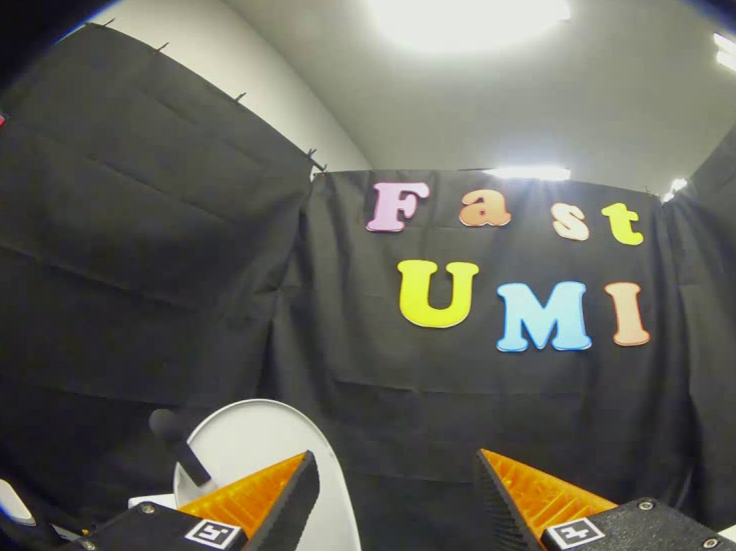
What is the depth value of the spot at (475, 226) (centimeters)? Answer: 132.4 centimeters
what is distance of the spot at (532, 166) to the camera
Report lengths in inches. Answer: 98.6 inches
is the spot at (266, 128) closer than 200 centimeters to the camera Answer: Yes
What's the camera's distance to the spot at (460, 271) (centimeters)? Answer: 123.5 centimeters
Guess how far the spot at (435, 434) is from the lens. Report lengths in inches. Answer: 36.7 inches
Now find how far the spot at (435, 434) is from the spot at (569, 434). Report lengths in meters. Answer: 0.464 meters
